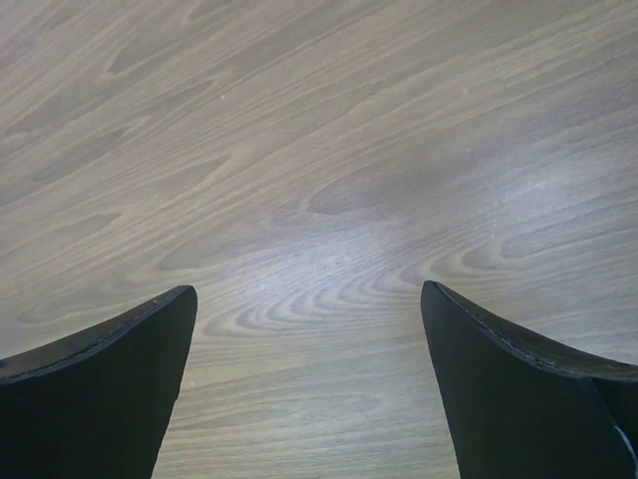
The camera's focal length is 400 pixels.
Prompt: Depth-wise, point 45,21 or point 429,395: which comes first?
Response: point 429,395

Prompt: Range to point 320,278?
Response: 288 millimeters

Prompt: Estimate depth: point 310,265.
Response: 292 millimeters

Prompt: What's the camera's distance to point 76,420?
Response: 78 millimeters

Prompt: please estimate depth for point 380,60
Response: 281 millimeters

